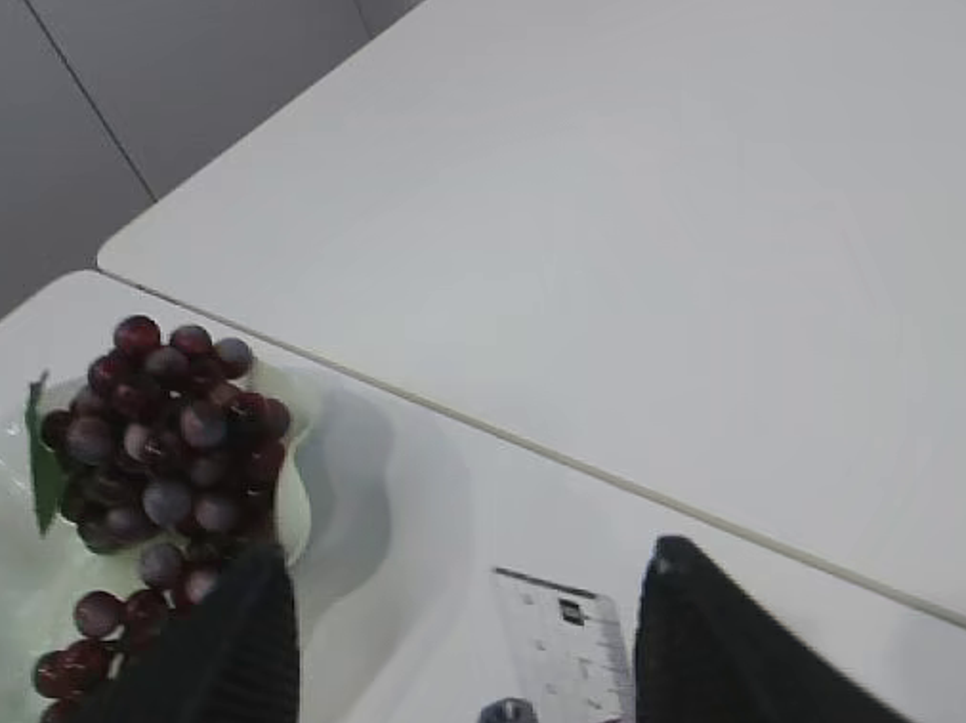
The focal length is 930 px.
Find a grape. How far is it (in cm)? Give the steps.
Location: (98, 611)
Opposite edges: (73, 615), (123, 615)
Size in the image = 123 − 73 = 50 px
True size ≈ 1.9 cm
Distance = focal length × true size / size in the image = 930 × 1.9 / 50 = 35.3 cm
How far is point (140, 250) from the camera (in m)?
0.706
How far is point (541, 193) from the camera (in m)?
0.576
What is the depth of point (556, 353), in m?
0.461
